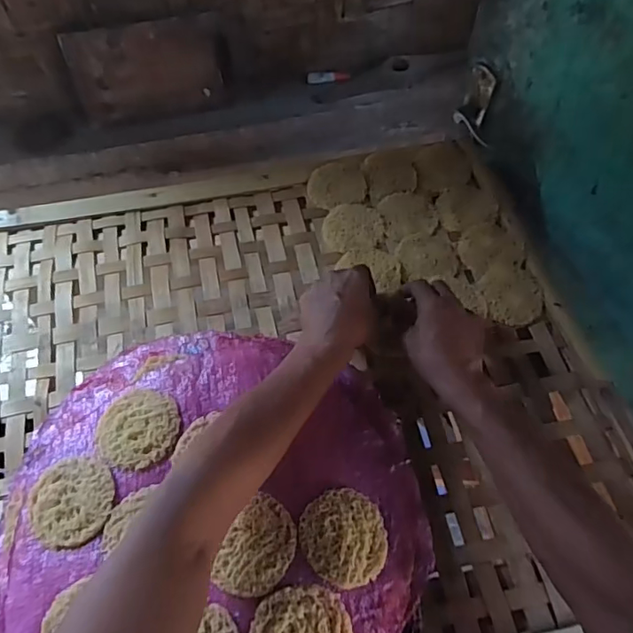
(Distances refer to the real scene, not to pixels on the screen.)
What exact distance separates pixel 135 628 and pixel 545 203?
67.0 cm

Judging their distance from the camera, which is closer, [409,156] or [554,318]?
[554,318]

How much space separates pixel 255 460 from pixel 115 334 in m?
0.293

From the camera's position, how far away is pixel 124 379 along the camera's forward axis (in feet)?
1.792

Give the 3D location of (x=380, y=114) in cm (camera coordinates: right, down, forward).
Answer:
(12.0, -37.6, 99.2)

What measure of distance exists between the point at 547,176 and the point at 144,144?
66.9 cm

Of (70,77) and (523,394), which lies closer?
(523,394)

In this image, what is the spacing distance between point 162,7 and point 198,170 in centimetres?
26.0

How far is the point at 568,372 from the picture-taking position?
0.584m

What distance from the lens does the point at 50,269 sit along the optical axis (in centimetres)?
66.0

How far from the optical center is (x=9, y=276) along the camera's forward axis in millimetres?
656

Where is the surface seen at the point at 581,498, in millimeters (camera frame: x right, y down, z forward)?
(205, 141, 409)

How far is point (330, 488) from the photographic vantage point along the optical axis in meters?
0.474

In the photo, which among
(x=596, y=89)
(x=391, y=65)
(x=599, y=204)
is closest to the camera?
(x=596, y=89)

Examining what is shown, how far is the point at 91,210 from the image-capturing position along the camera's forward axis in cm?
70.7

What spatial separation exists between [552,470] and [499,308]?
0.233 m

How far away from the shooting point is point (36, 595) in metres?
0.434

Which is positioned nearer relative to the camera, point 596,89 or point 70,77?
point 596,89

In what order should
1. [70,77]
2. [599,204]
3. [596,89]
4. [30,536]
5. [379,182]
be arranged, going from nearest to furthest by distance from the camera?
[30,536] < [596,89] < [599,204] < [379,182] < [70,77]

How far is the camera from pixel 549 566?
42.1 cm

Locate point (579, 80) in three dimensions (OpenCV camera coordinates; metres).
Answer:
(0.286, -0.258, 0.580)

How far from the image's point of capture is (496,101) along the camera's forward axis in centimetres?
69.5

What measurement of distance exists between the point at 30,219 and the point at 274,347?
39.0 cm
